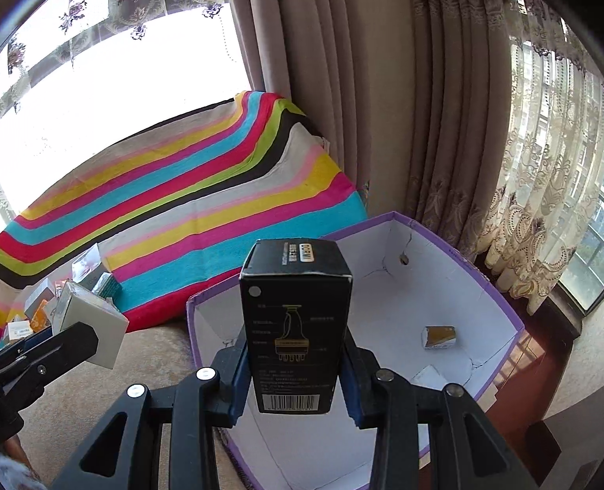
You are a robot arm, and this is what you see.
**What depth would a depth sensor at the camera report for pixel <145, 237>? Round it. Spell it out.**
thirty-seven centimetres

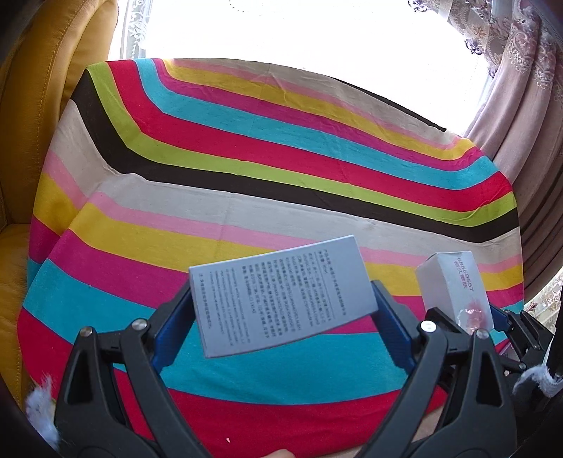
**What depth would a depth sensor at the camera report for pixel <122, 299>? Round it. Spell it out.**
fourteen centimetres

